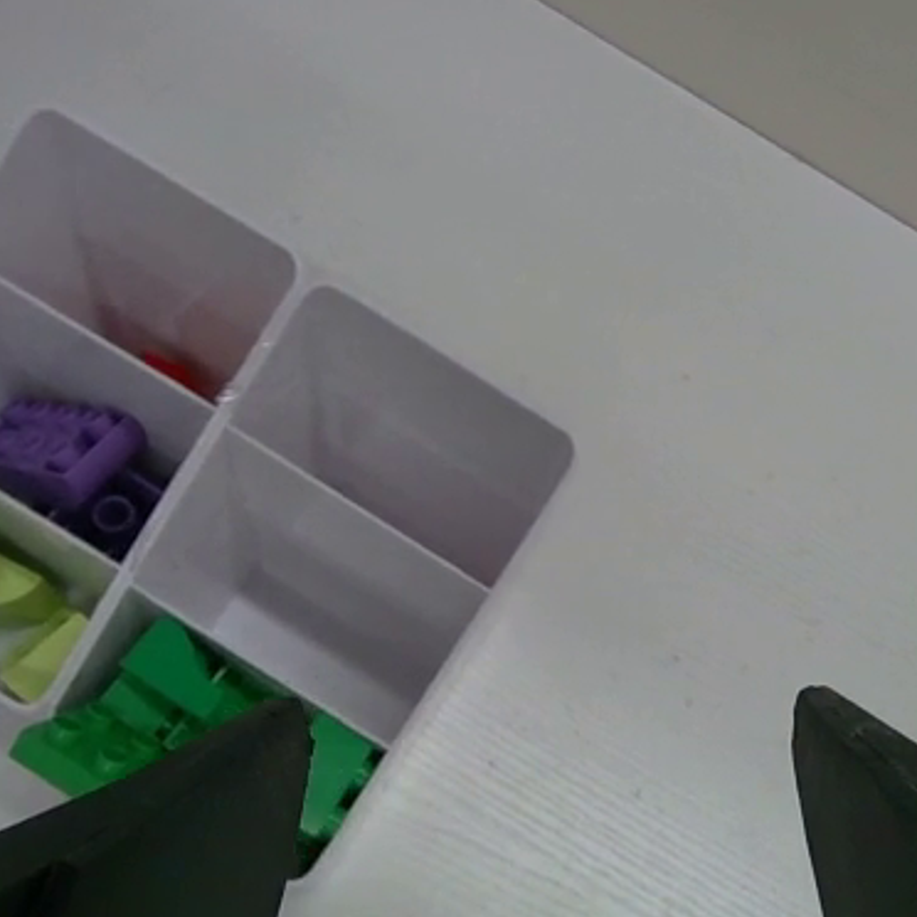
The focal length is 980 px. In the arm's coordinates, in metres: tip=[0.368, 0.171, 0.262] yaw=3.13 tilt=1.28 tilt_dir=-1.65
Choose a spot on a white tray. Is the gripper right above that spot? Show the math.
White tray: pixel (341, 600)
Going straight down, the gripper lands at: (432, 885)
Error right in the image ≈ -0.042 m
Error up in the image ≈ 0.099 m
Image right, in the arm's axes = (cos(yaw), sin(yaw)) = (cos(3.13), sin(3.13)) = (-1.000, 0.012)
Image up, in the arm's axes = (-sin(yaw), cos(yaw)) = (-0.012, -1.000)
Move = error right × image right + error up × image up = -0.042 × (-1.000, 0.012) + 0.099 × (-0.012, -1.000) = (0.041, -0.100) m
Target = tip + move = (0.368, 0.171) + (0.041, -0.100) = (0.409, 0.071) m
Distance to move = √(0.041² + (-0.100)²) = 0.108 m
Lined up (within 0.02 m)? 0.108 ≥ 0.02, so no
